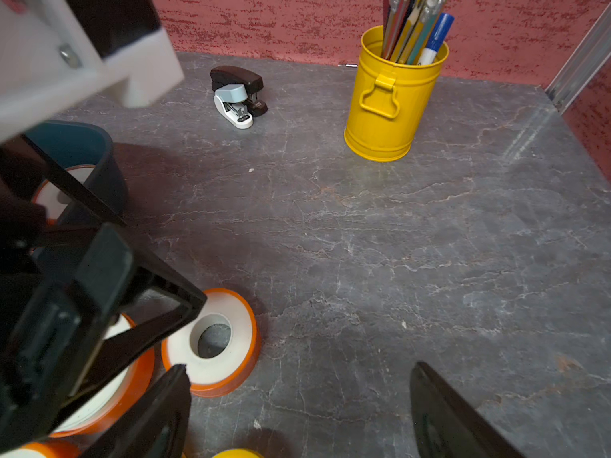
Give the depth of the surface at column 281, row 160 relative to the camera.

34.9 centimetres

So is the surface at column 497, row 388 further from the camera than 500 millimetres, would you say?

Nope

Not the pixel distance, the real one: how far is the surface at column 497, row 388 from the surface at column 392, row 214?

16.8 centimetres

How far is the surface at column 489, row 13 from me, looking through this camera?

44.9 centimetres

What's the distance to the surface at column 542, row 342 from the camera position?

23.8 centimetres

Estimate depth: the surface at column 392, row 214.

30.8 centimetres

